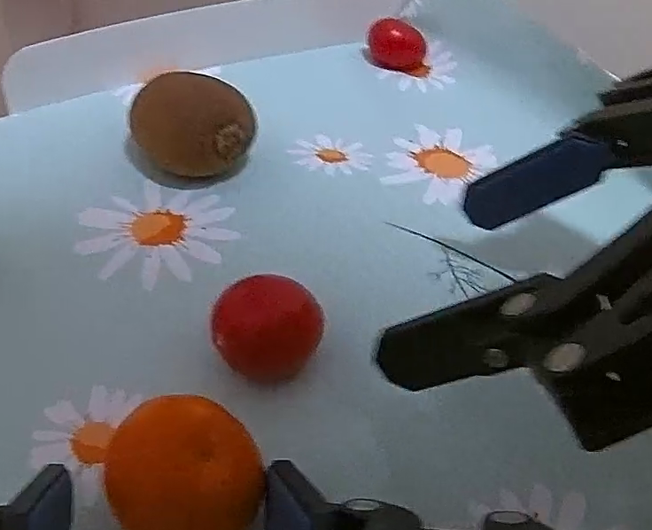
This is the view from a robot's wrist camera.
Measured from the camera, the closer of the round orange tangerine near <183, 473> and the pale-blue daisy-print tablecloth near <2, 354> is the round orange tangerine.
Between pixel <500, 147> and pixel <214, 350>, the one lying at greater depth is pixel <500, 147>.
Pixel <75, 240> lies at roughly 240 mm from the camera.
Of the pair pixel <108, 66> and pixel <441, 365>, the one farther out is pixel <108, 66>.
The Euclidean distance from pixel <441, 365> to pixel <75, 240> measures 153 mm.
Going straight from the round orange tangerine near <183, 473> to the pale-blue daisy-print tablecloth near <2, 354> covers 98 mm.
